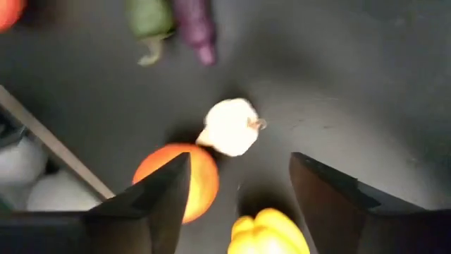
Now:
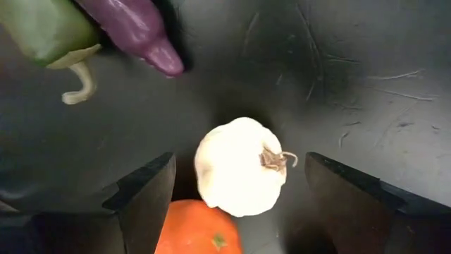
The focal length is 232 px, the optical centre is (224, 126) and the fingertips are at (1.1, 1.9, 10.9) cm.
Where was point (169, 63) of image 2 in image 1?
[208, 57]
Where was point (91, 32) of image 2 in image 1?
[171, 26]
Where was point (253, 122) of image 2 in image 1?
[246, 102]
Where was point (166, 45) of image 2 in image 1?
[209, 46]
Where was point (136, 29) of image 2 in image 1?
[198, 33]
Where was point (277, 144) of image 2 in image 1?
[256, 116]
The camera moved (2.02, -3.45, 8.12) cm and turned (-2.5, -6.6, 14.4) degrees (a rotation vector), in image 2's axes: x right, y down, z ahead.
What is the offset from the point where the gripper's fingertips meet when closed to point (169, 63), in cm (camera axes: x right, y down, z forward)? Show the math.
In image 1: (208, 57)
Lens distortion: small
Corrected for the turn = (208, 57) rotated by (2.5, 6.6, -14.4) degrees = (216, 49)
Parallax in x = 216 - 169 = 47 px
Pixels from centre = 216 - 224 = -8 px
Depth = (focal length * move right - pixels from centre * move ahead) / parallax = (232 * 2.02 - (-8) * 8.12) / 47 = (468.64 - (-64.96)) / 47 = 533.6 / 47 = 11.4 cm
Right of the camera = (x - centre x) * depth / focal length = (169 - 224) * 11.4 / 232 = -2.7 cm
Down from the camera = (y - centre y) * depth / focal length = (63 - 126) * 11.4 / 232 = -3.1 cm
From the fingertips = (right, down, depth) - fingertips = (-2.7, -3.1, 11.4) - (1.1, 1.9, 10.9) = (-3.8, -5.0, 0.5) cm
If I closed now, would that point be between the fingertips? no
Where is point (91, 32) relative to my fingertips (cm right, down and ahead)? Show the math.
In image 1: (171, 26)
Lens distortion: small
Corrected for the turn = (171, 26) rotated by (2.5, 6.6, -14.4) degrees = (173, 30)
Parallax in x = 173 - 91 = 82 px
Pixels from centre = 173 - 224 = -51 px
Depth = (focal length * move right - pixels from centre * move ahead) / parallax = (232 * 2.02 - (-51) * 8.12) / 82 = (468.64 - (-414.12)) / 82 = 882.76 / 82 = 10.8 cm
Right of the camera = (x - centre x) * depth / focal length = (91 - 224) * 10.8 / 232 = -6.2 cm
Down from the camera = (y - centre y) * depth / focal length = (32 - 126) * 10.8 / 232 = -4.4 cm
From the fingertips = (right, down, depth) - fingertips = (-6.2, -4.4, 10.8) - (1.1, 1.9, 10.9) = (-7.3, -6.3, -0.1) cm
If I closed now, would that point be between the fingertips? no
